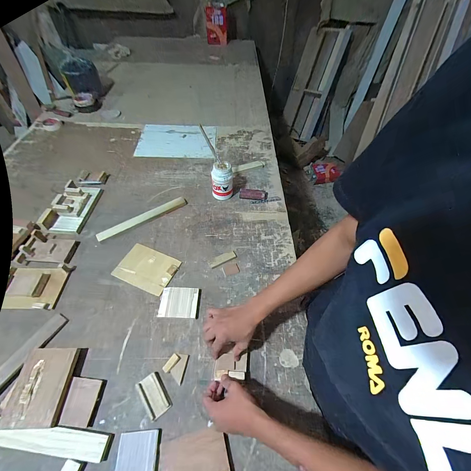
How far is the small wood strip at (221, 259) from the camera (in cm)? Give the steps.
Endpoints: (209, 265), (235, 253)
Physical span ≈ 9.3 cm
Span in the image = √((235 - 209)² + (265 - 253)²) = 29 px
Focal length ≈ 230 px
Depth = focal length × physical span / span in the image = 230 × 9.3 / 29 = 73.8 cm
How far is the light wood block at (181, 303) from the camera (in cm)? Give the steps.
Endpoints: (159, 303), (198, 303)
Physical span ≈ 10.7 cm
Span in the image = 198 - 159 = 39 px
Depth = focal length × physical span / span in the image = 230 × 10.7 / 39 = 63.1 cm
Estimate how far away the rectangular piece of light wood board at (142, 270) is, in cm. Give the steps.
Endpoints: (123, 258), (170, 281)
Physical span ≈ 16.0 cm
Span in the image = √((170 - 123)² + (281 - 258)²) = 52 px
Depth = focal length × physical span / span in the image = 230 × 16.0 / 52 = 70.8 cm
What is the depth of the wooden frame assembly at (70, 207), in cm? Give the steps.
Endpoints: (36, 223), (103, 190)
Physical span ≈ 26.4 cm
Span in the image = √((103 - 36)² + (223 - 190)²) = 75 px
Depth = focal length × physical span / span in the image = 230 × 26.4 / 75 = 81.0 cm
